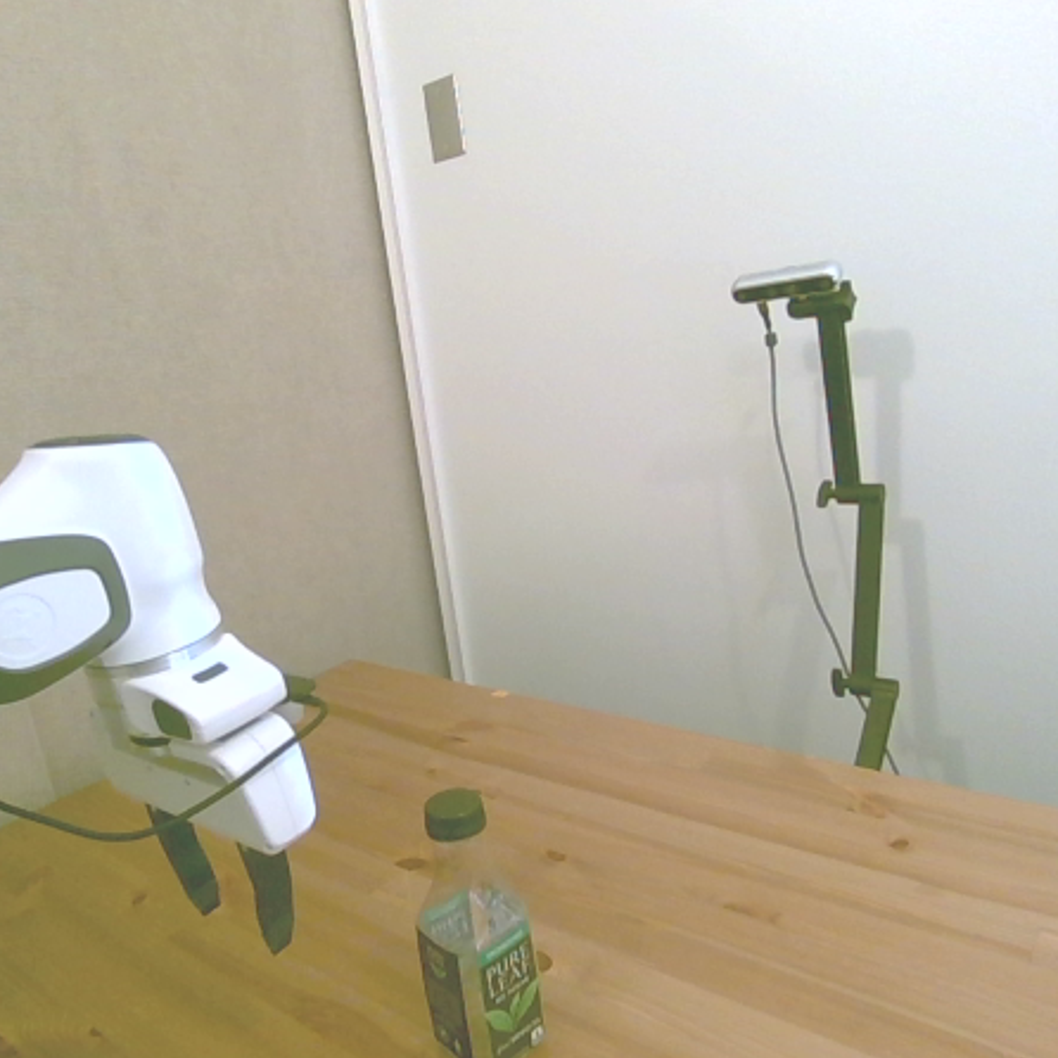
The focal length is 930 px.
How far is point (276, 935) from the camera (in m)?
0.618
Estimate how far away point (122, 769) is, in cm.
65.4
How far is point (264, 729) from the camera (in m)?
0.557
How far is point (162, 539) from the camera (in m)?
0.549
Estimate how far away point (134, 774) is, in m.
0.643
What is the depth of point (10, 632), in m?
0.477
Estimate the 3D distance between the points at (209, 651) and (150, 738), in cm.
6.9
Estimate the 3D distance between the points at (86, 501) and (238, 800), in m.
0.196
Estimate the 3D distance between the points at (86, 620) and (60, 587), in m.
0.023
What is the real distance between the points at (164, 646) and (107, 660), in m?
0.034
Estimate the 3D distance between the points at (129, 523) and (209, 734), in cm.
13.0
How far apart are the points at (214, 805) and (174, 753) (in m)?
0.046
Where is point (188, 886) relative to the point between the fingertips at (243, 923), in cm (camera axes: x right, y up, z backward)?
-4.2, 2.3, -1.1
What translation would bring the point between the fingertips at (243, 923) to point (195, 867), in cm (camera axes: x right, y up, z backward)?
-3.8, 3.5, -1.5
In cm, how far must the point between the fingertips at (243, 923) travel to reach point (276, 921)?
5.6
